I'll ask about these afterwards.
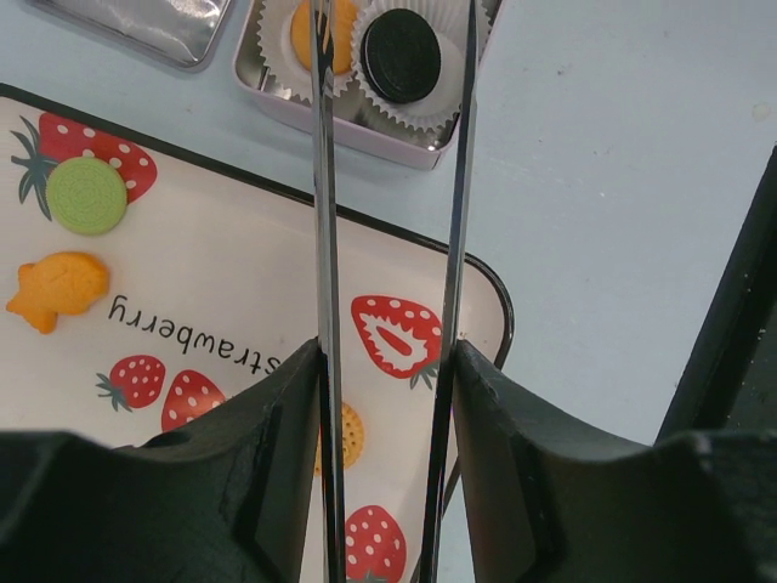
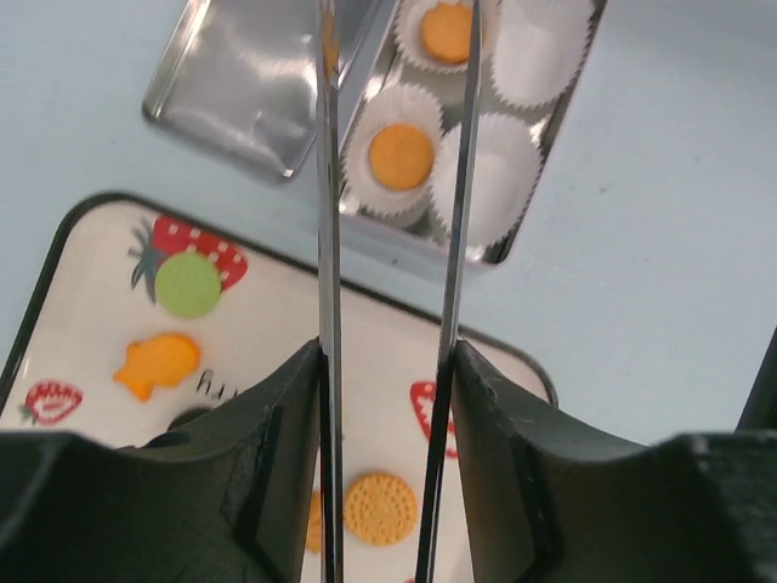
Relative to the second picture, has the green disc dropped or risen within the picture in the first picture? risen
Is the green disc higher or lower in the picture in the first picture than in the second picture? higher
